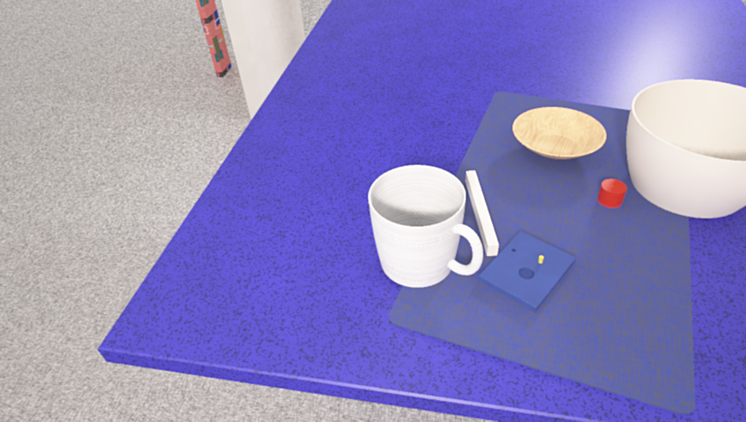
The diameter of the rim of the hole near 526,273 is 0.7 in.
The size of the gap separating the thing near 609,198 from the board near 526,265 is 4.3 in.
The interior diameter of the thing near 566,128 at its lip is 4.6 in.
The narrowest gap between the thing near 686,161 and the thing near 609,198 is 0.7 in.
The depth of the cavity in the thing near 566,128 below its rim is 1.0 in.
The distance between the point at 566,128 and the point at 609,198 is 6.1 in.
